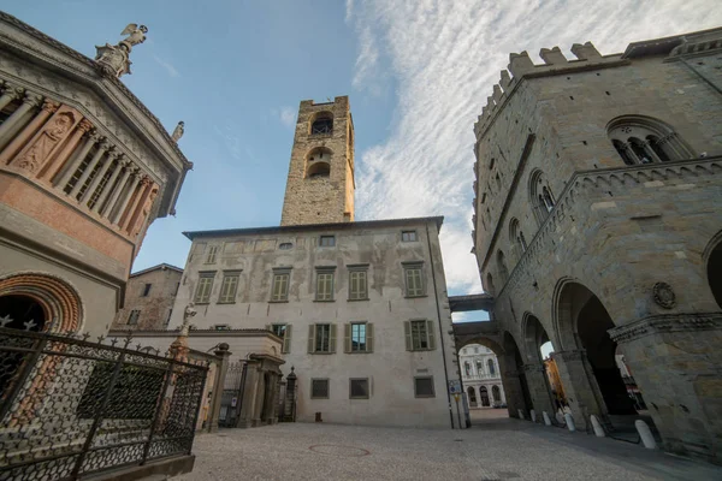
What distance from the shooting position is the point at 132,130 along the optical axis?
918cm

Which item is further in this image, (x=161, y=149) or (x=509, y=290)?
(x=509, y=290)

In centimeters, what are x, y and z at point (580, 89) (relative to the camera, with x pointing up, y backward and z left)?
(621, -1239, -904)

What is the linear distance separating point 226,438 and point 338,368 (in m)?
7.87

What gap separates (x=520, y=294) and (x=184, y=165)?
16.4 meters

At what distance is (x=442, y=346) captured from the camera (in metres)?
15.6

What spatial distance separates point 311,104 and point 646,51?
29231mm

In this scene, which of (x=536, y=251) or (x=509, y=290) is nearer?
(x=536, y=251)

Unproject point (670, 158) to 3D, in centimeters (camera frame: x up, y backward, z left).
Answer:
(288, -1052, -1083)

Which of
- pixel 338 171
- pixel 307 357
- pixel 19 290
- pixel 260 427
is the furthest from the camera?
pixel 338 171

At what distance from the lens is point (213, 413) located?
9844 mm

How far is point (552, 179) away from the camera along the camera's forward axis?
11.4 metres

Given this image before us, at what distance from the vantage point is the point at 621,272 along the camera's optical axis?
8133 millimetres

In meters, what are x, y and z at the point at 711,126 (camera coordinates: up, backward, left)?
(3.97, -10.52, -12.25)

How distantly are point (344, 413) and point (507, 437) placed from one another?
7.55m

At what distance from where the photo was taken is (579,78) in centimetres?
1279

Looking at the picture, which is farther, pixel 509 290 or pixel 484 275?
pixel 484 275

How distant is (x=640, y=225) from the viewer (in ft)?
28.1

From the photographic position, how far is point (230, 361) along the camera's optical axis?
13570 mm

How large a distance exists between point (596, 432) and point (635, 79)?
44.7ft

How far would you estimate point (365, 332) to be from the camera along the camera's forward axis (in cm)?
1650

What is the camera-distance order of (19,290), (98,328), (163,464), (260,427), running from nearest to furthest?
(163,464), (19,290), (98,328), (260,427)

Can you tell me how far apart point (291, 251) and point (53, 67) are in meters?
13.5
